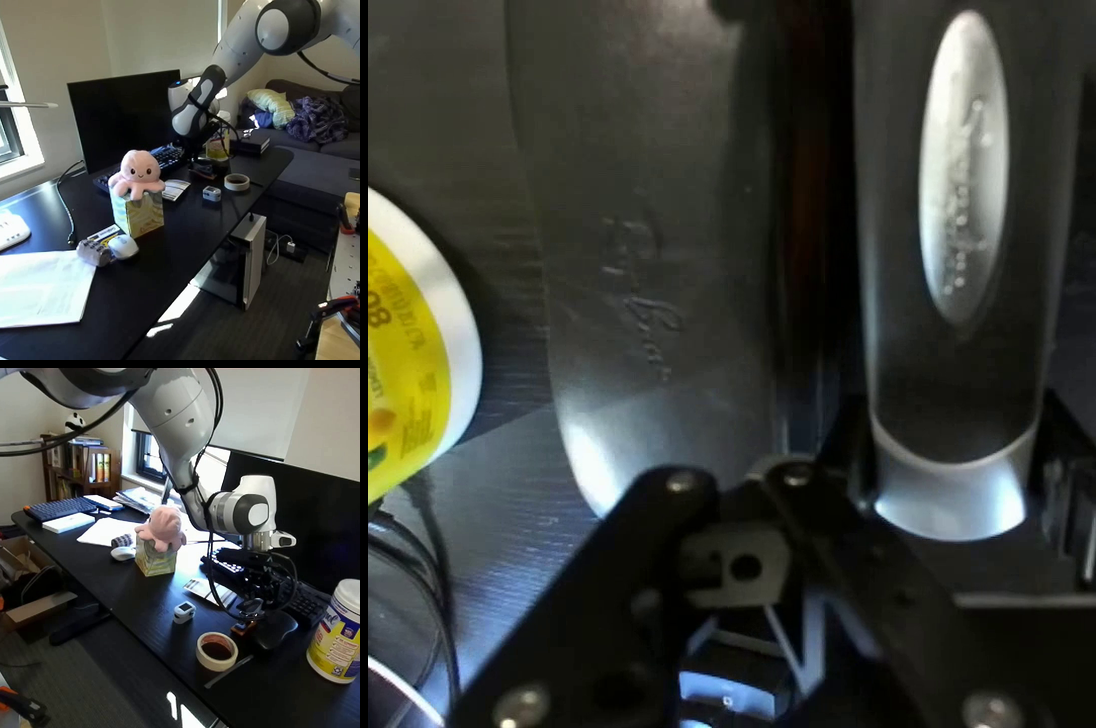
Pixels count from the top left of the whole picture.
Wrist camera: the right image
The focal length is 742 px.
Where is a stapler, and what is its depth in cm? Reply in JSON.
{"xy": [961, 274], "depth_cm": 12.6}
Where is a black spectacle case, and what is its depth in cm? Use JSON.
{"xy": [659, 253], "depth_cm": 16.3}
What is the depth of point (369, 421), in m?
0.198
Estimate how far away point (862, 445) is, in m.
0.143
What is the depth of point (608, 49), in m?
0.150
